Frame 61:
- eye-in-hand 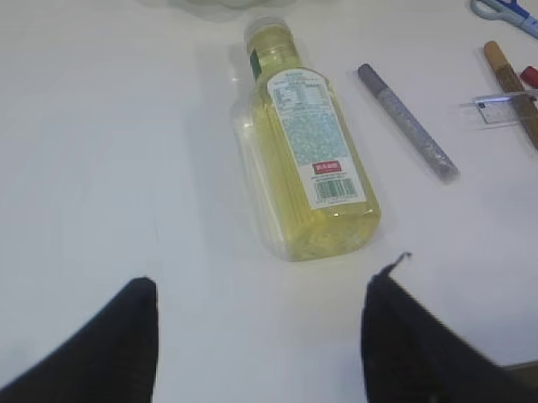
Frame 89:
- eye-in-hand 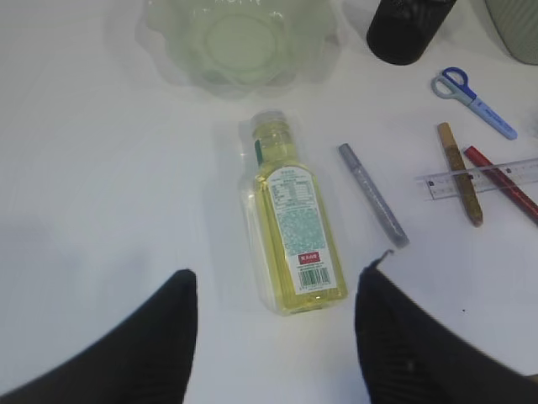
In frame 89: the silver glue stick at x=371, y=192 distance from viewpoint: 45.0 centimeters
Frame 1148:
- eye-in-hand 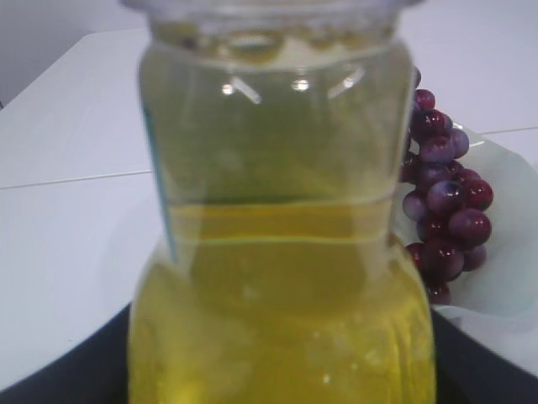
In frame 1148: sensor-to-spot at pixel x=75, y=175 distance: 38.5 centimeters
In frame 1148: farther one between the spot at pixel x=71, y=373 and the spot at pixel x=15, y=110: the spot at pixel x=15, y=110
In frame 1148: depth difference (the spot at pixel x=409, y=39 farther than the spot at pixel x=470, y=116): 22.4 centimeters
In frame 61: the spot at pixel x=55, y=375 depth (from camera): 8.0 centimeters
